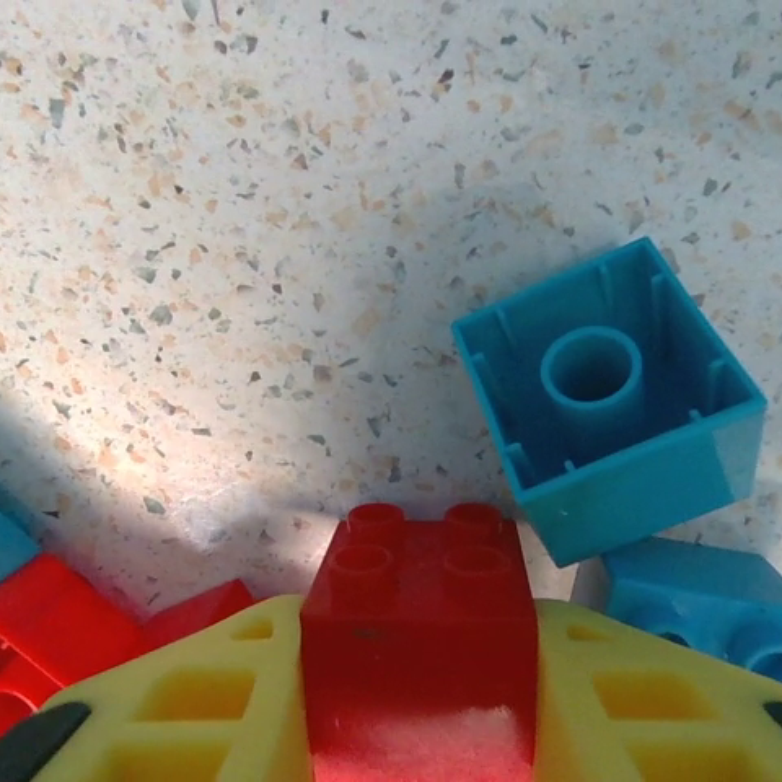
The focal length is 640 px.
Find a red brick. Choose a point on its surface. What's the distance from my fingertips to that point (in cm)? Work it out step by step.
Where the fingertips would meet: at (422, 634), depth ≈ 9.3 cm
Red brick: at (411, 603), depth ≈ 8.0 cm
Ahead = object depth - fingertip depth = 8.0 - 9.3 = -1.3 cm
Right of the fingertips ≈ -0.2 cm
Down from the fingertips ≈ -0.9 cm
Straight-line distance = √(ahead² + right² + down²) = √((-1.3)² + (-0.2)² + (-0.9)²) = 1.6 cm
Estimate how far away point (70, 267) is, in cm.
10.7
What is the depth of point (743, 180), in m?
0.10
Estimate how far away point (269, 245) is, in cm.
10.5
